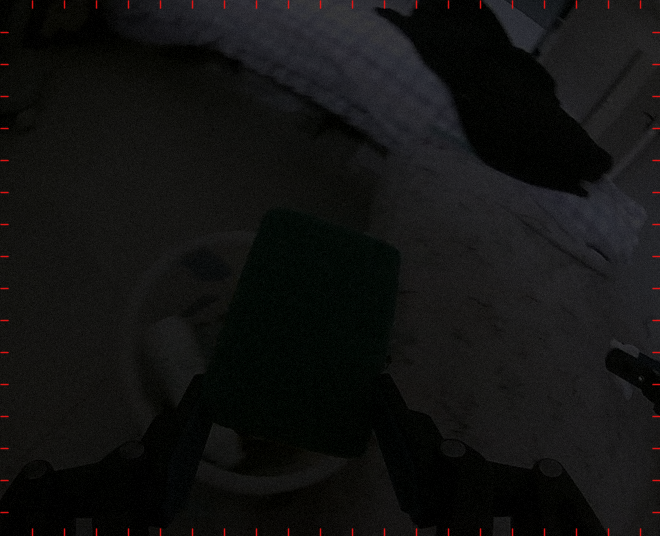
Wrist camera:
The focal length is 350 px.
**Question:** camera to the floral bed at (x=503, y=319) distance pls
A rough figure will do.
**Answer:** 30 centimetres.

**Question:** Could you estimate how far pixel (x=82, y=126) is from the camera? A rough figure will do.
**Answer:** 60 centimetres.

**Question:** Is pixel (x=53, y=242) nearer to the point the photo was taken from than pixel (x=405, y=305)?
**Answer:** No.

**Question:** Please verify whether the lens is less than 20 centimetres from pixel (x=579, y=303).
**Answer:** No.

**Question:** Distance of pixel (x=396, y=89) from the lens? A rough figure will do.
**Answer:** 51 centimetres.

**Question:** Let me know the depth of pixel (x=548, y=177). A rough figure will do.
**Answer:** 43 centimetres.

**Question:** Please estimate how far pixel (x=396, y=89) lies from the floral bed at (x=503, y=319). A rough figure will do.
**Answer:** 40 centimetres.

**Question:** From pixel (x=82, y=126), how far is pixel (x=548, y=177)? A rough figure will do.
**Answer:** 92 centimetres.

